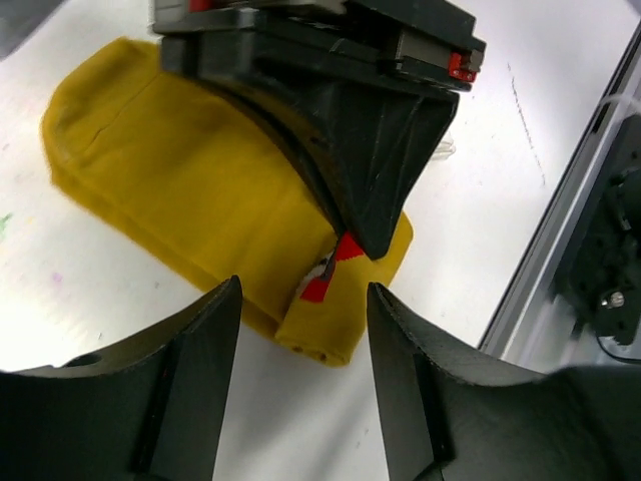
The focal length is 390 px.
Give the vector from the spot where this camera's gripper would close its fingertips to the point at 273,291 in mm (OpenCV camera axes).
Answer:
(-14, 4, 27)

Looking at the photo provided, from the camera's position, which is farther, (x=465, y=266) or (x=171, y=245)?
(x=465, y=266)

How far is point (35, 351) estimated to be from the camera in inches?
5.88

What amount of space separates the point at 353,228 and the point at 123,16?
6.21 inches

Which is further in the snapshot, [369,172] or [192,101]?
[192,101]

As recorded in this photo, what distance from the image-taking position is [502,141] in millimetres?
276

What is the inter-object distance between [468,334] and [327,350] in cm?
11.1

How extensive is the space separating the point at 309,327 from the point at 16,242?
4.83 inches

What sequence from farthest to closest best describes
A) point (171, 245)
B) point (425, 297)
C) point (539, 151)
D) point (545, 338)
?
1. point (539, 151)
2. point (545, 338)
3. point (425, 297)
4. point (171, 245)

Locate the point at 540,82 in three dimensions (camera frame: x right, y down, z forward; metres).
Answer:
(0.177, -0.128, 0.310)

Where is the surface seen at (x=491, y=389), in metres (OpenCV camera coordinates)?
(0.019, 0.016, 0.043)

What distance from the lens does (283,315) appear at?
17.4cm

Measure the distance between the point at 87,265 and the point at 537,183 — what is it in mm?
285

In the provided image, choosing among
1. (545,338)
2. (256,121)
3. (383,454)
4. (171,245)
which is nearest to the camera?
(256,121)

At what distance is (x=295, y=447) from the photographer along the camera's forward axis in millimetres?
176

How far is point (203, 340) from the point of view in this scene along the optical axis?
0.333ft

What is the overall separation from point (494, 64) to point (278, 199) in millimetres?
216

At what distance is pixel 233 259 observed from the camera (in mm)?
177

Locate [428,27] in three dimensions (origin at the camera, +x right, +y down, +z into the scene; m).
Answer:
(0.032, -0.064, 0.115)

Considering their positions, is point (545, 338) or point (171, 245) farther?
point (545, 338)

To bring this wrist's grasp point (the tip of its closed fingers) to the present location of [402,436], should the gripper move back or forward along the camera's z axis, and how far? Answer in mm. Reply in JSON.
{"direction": "back", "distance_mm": 62}

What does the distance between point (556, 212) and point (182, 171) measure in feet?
0.834

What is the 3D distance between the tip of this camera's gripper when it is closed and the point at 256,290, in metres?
0.033

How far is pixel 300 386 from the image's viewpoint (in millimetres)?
184

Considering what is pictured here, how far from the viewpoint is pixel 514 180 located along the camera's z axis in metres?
0.272

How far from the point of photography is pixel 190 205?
0.178 meters

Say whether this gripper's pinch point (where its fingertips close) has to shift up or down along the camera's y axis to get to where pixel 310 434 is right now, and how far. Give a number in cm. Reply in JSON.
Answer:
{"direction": "down", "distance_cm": 7.1}
